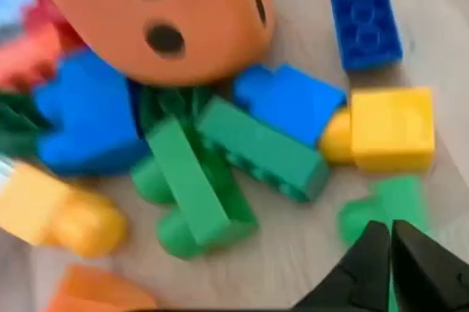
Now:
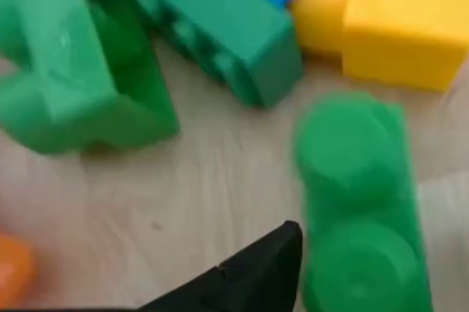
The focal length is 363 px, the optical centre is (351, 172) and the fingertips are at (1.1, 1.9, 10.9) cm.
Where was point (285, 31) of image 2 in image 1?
[318, 162]
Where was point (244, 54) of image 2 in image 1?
[296, 181]
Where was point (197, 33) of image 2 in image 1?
[266, 175]
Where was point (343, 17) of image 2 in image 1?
[351, 146]
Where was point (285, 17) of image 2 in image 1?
[316, 153]
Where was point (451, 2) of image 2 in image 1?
[414, 125]
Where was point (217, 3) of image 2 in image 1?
[275, 153]
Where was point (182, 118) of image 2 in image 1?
[260, 219]
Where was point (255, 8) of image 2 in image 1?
[297, 151]
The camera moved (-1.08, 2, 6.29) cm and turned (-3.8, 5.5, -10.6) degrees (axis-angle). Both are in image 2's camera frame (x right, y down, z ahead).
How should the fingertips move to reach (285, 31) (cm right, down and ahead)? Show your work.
Match in image 1: (318, 162)
Lens distortion: small
Without the rotation = (318, 162) rotated by (3.8, -5.5, 10.6) degrees = (287, 128)
Parallax in y = 128 - 31 = 97 px
Pixels from centre = 128 - 172 = -44 px
Depth = (focal length * move down - pixels from centre * move ahead) / parallax = (363 * 2 - (-44) * 6.29) / 97 = (726 - (-276.76)) / 97 = 1002.76 / 97 = 10.3 cm
Right of the camera = (x - centre x) * depth / focal length = (285 - 351) * 10.3 / 363 = -1.9 cm
Down from the camera = (y - centre y) * depth / focal length = (31 - 172) * 10.3 / 363 = -4.0 cm
Offset = (right, down, depth) - fingertips = (-1.9, -4.0, 10.3) - (1.1, 1.9, 10.9) = (-3.0, -5.9, -0.6) cm
Between the fingers? no
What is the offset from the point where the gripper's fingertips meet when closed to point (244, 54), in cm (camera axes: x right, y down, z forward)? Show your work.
Match in image 1: (296, 181)
Lens distortion: small
Without the rotation = (296, 181) rotated by (3.8, -5.5, 10.6) degrees = (261, 143)
Parallax in y = 143 - 54 = 89 px
Pixels from centre = 143 - 172 = -29 px
Depth = (focal length * move down - pixels from centre * move ahead) / parallax = (363 * 2 - (-29) * 6.29) / 89 = (726 - (-182.41)) / 89 = 908.41 / 89 = 10.2 cm
Right of the camera = (x - centre x) * depth / focal length = (244 - 351) * 10.2 / 363 = -3.0 cm
Down from the camera = (y - centre y) * depth / focal length = (54 - 172) * 10.2 / 363 = -3.3 cm
Offset = (right, down, depth) - fingertips = (-3.0, -3.3, 10.2) - (1.1, 1.9, 10.9) = (-4.1, -5.2, -0.7) cm
Between the fingers? no
